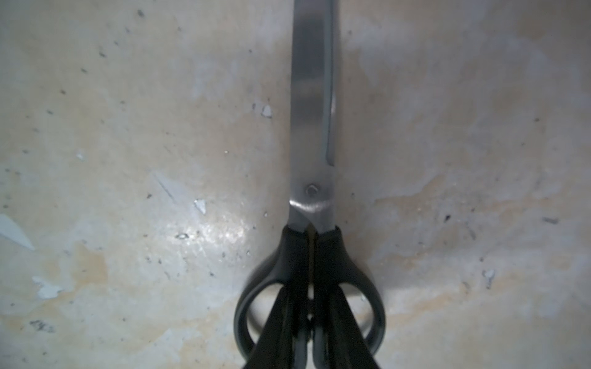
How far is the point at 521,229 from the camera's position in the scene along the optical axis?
0.090 metres

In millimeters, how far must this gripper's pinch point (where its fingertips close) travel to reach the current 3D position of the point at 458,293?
77

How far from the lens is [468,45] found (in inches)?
2.71

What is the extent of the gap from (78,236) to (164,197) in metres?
0.041

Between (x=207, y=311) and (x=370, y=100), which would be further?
(x=207, y=311)

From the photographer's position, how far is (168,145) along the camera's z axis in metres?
0.076

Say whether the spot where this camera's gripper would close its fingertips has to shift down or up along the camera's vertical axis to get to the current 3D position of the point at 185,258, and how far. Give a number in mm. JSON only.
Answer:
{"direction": "up", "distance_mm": 19}

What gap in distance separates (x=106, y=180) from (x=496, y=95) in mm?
147

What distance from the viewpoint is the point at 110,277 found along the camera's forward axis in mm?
92

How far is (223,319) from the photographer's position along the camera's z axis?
0.331ft

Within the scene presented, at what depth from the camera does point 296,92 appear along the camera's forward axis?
0.234ft

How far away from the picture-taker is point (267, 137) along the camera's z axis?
0.076 meters

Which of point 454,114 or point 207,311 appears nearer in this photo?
point 454,114

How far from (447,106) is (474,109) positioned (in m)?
0.010

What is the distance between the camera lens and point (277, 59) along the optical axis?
6.9 cm

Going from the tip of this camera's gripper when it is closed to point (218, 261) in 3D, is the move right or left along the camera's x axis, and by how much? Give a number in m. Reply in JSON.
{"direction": "left", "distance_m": 0.036}

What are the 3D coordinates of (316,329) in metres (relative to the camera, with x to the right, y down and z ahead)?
(0.007, 0.050, 0.076)

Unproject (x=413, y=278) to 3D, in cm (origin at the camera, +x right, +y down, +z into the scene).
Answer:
(5.4, 4.2, 9.6)

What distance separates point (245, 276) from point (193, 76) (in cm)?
7.8

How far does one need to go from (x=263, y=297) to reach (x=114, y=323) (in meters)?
0.074

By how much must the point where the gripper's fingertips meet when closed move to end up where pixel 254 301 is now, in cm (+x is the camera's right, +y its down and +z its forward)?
(-2.1, 0.2, 0.2)

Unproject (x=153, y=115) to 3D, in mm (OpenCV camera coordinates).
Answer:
(-51, -22, 73)

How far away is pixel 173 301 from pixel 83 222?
4.9cm

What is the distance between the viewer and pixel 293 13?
0.214 feet
